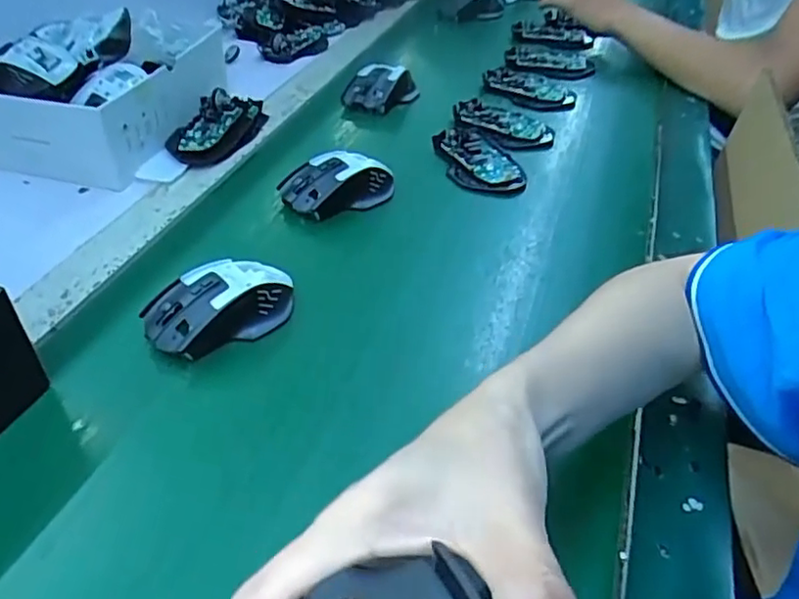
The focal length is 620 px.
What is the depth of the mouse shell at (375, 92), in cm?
77.5
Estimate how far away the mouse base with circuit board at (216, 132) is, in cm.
70.1
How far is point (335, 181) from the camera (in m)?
0.572
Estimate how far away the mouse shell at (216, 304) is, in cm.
45.7
